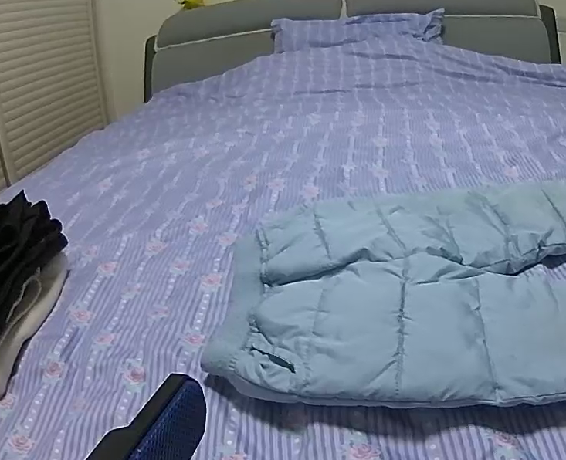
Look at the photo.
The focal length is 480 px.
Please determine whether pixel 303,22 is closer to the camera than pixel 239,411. nope
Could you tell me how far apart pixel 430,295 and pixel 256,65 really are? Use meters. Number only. 1.446
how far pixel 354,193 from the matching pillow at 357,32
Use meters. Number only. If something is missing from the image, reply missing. 1.340
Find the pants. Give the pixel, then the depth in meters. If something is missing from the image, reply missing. 485,306, 0.334 m
